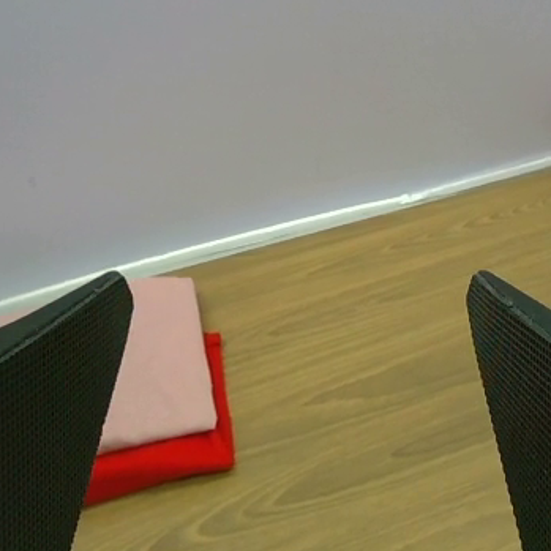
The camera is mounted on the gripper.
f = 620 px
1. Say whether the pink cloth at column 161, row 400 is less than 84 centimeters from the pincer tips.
Yes.
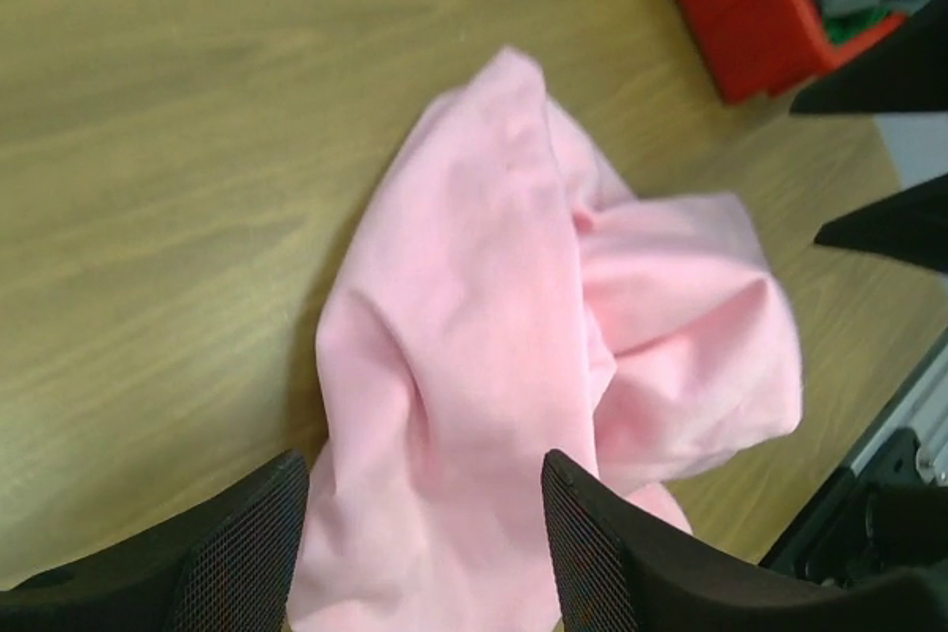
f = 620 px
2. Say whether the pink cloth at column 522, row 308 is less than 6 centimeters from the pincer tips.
No.
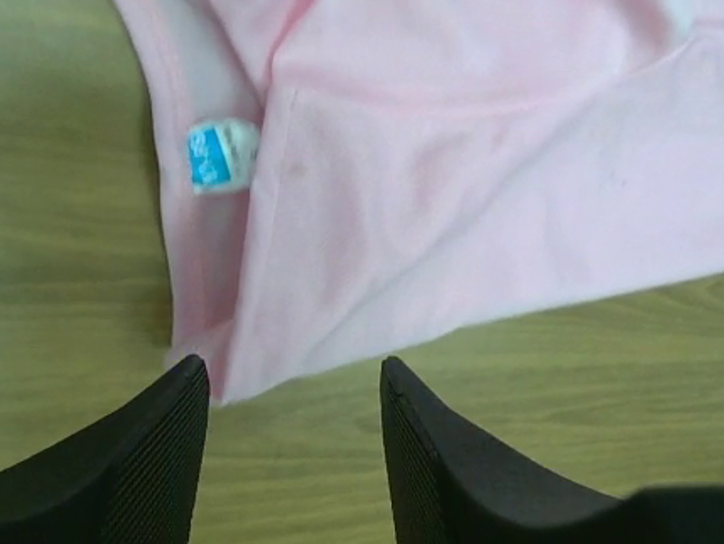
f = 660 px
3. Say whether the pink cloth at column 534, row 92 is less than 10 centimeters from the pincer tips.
No.
